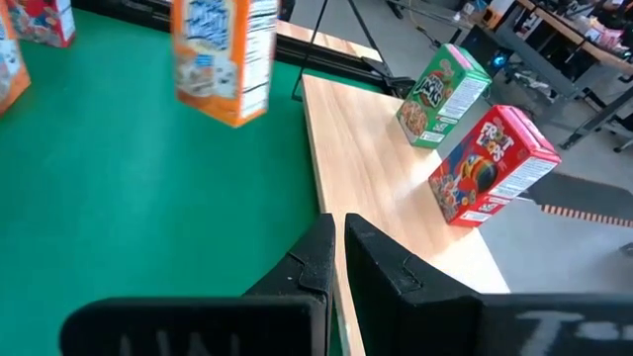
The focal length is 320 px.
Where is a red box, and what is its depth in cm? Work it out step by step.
Pixel: (504, 154)
Endpoints: (440, 208), (535, 126)
Size in the image = √((535 − 440)² + (208 − 126)²) = 125 px
True size ≈ 12.8 cm
Distance from the camera = focal length × true size ÷ size in the image = 320 × 12.8 ÷ 125 = 32.8 cm
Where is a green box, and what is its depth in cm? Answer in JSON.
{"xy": [453, 82], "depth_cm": 39.2}
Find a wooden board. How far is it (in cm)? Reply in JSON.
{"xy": [372, 171], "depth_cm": 38.7}
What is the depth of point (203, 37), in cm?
25.3
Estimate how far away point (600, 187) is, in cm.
256.8
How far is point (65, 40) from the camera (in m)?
0.399
